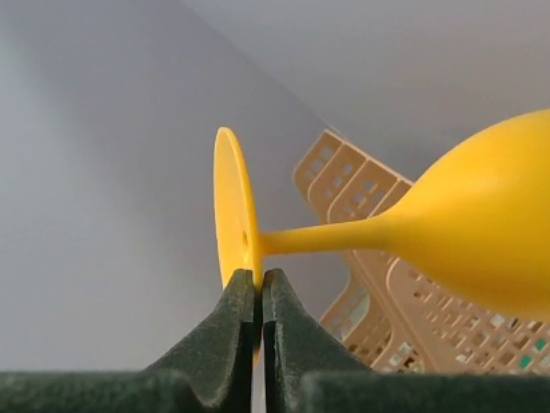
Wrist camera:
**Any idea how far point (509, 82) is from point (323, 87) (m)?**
Roughly 0.292 metres in a straight line.

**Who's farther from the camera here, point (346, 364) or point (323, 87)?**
Point (323, 87), by depth.

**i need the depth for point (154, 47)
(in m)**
I'd estimate 0.794 metres.

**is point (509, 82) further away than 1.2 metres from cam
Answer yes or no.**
no

